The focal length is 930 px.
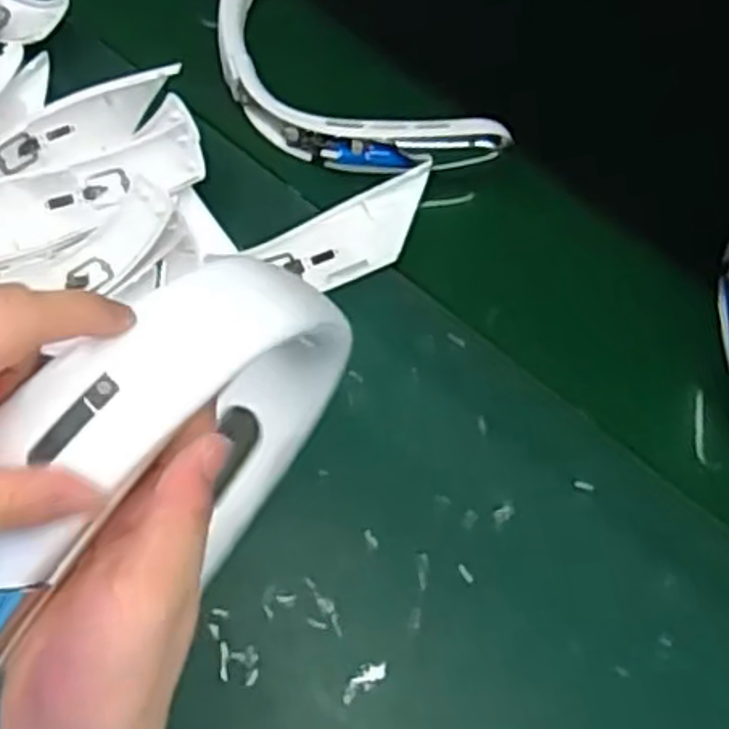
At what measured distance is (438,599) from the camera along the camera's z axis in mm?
591

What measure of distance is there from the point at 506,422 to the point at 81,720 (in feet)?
1.326

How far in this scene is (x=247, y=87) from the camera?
0.649 metres

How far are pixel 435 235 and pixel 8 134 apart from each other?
353 millimetres

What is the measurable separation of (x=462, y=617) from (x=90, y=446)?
353mm

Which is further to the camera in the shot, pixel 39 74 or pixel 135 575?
pixel 39 74

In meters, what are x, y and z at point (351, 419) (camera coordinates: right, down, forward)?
(-0.011, 0.034, 0.612)

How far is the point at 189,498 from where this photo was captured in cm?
28.5

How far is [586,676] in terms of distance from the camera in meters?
0.596

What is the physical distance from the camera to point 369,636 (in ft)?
1.897

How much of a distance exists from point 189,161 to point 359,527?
0.258 meters

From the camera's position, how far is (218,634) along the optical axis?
0.558 meters

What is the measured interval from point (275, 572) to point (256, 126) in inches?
12.43

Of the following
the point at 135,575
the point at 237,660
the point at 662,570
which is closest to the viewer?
the point at 135,575

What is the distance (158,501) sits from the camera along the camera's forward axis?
11.16 inches

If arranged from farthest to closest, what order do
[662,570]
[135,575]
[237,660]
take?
[662,570], [237,660], [135,575]

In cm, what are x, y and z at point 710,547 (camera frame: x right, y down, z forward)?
(21.2, 11.2, 62.9)

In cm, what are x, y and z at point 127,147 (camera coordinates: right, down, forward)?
(-16.1, -14.7, 60.0)

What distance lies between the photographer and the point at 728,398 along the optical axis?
666mm

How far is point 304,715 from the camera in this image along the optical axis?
56.3 cm

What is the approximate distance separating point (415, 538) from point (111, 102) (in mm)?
353

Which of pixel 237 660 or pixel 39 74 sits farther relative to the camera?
pixel 39 74
